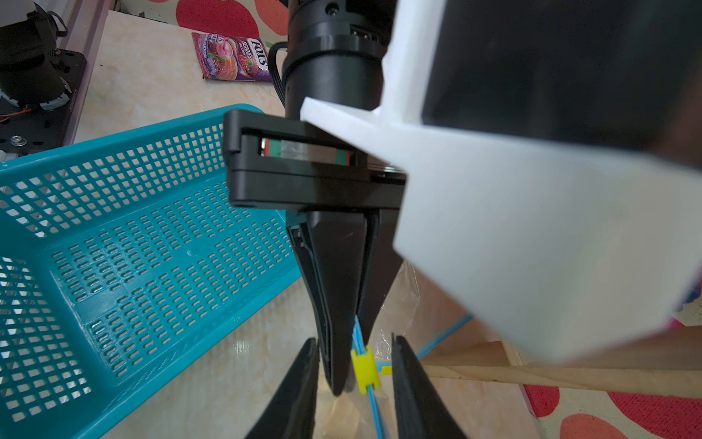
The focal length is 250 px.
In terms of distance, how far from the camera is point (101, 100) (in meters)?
0.421

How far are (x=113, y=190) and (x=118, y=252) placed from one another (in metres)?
0.079

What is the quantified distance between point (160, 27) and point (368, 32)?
0.694 m

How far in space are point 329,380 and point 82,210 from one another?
405 mm

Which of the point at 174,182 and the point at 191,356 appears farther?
the point at 174,182

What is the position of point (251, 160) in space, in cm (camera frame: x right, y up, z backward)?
(-3.1, 1.5, -7.6)

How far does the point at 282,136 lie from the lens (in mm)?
82

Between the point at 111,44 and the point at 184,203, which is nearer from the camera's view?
the point at 184,203

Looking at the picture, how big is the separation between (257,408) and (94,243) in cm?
30.0

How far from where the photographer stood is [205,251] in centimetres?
37.8

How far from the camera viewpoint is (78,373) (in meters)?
0.268

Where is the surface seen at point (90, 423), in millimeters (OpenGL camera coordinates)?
(-218, -164, -205)

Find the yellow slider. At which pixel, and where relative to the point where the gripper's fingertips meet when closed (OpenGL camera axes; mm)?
(365, 371), offset (5, -11, -7)

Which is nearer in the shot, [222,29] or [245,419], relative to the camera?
[245,419]

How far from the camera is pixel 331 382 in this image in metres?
0.109

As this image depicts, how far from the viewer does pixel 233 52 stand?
0.563m

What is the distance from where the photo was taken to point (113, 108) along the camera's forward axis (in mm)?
422

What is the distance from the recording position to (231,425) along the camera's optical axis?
0.304 m
